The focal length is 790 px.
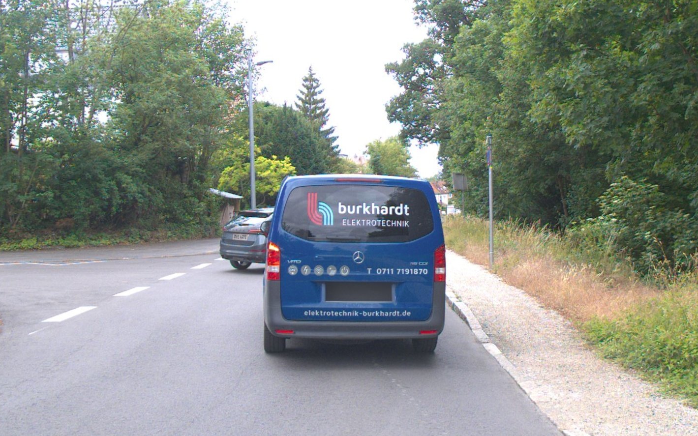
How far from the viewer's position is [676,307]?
772 cm

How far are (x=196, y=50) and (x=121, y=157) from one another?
757cm

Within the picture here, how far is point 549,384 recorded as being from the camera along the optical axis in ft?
23.0

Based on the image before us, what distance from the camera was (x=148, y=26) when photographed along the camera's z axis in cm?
2755

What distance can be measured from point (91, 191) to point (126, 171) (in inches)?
58.7

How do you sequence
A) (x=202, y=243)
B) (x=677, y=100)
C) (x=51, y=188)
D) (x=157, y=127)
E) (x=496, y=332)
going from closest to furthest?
(x=496, y=332) < (x=677, y=100) < (x=51, y=188) < (x=202, y=243) < (x=157, y=127)

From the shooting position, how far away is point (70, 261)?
2254cm

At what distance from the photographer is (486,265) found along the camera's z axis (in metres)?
18.5

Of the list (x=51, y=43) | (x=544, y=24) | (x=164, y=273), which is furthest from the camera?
(x=51, y=43)

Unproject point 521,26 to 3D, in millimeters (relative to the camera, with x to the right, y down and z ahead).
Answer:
(3283, -3479, 14993)

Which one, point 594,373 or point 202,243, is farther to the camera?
point 202,243

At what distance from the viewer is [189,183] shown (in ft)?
123

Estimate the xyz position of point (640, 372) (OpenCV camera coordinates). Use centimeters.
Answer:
(271, 137, 732)

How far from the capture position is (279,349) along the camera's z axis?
8316mm

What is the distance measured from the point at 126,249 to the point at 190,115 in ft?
33.0

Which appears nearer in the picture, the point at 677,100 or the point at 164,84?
the point at 677,100

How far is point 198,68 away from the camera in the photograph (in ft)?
99.5

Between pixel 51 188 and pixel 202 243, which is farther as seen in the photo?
pixel 202 243

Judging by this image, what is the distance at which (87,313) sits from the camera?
11497mm

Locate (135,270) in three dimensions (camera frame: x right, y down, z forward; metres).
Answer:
(-5.11, 1.19, 19.19)

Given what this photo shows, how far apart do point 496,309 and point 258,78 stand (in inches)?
1074

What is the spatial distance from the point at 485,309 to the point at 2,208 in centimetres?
1881

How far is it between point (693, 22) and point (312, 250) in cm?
924
